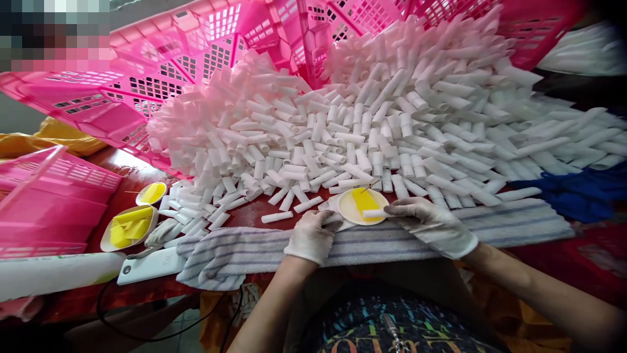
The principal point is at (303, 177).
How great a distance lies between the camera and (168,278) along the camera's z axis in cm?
33.7

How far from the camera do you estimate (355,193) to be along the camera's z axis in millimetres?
336

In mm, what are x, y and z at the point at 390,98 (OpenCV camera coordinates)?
(218, -264, 387)

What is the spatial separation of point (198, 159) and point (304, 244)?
1.159 feet

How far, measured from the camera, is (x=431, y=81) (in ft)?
1.11

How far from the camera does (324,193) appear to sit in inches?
14.65

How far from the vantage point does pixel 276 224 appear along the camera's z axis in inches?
14.53

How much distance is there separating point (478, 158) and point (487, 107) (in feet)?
0.53

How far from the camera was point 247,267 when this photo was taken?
0.30 metres

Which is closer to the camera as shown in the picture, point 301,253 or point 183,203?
point 301,253

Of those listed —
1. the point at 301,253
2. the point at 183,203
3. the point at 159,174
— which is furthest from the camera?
the point at 159,174

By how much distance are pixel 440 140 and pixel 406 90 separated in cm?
18.5

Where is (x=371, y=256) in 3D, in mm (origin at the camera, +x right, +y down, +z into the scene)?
(121, 187, 274)

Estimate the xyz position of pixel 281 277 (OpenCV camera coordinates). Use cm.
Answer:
(-3.5, 20.4, 23.8)

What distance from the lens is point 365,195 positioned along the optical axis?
321 mm

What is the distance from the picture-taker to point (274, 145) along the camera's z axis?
1.344ft

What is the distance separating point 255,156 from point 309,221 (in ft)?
0.79

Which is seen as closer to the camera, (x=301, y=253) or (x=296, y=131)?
(x=301, y=253)

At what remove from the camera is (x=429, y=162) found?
32.3cm

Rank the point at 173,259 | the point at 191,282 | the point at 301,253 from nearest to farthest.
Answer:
1. the point at 301,253
2. the point at 191,282
3. the point at 173,259

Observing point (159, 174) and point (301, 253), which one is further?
point (159, 174)

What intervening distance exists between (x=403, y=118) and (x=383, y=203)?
0.26m

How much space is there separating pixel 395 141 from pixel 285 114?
27.5cm
